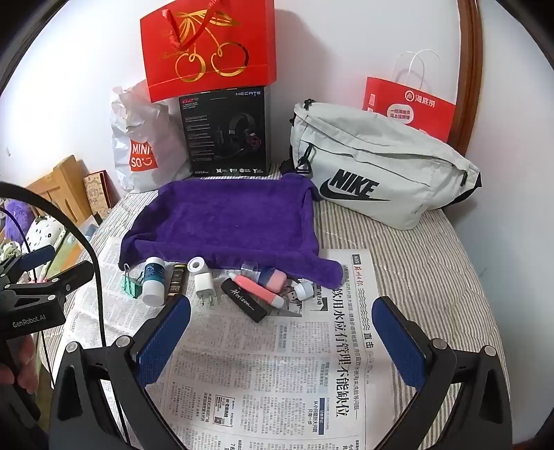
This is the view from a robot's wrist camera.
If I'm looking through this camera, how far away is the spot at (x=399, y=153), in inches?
12.8 inches

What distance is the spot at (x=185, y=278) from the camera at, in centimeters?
31.5 centimeters

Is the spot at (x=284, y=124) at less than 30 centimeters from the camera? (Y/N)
N

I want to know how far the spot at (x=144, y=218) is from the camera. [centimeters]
36.5 centimeters

